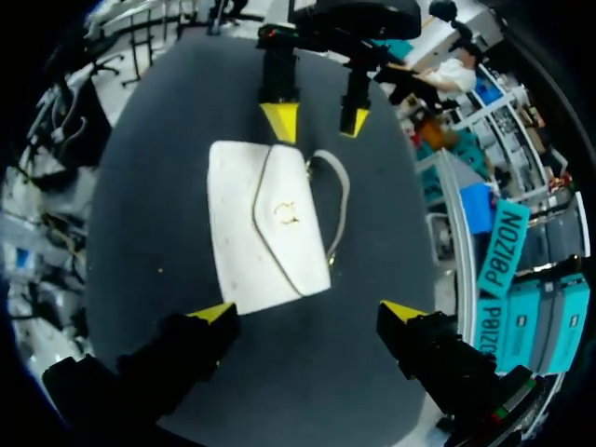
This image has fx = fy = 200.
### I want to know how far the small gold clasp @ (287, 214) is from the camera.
22.8 cm

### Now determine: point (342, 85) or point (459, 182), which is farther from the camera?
Point (459, 182)

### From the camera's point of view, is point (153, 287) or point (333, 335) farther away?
Point (333, 335)

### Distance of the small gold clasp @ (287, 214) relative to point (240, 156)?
9.1 cm

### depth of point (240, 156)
21.5 cm

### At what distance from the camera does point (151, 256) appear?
19.6 cm

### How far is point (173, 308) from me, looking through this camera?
19.6 cm

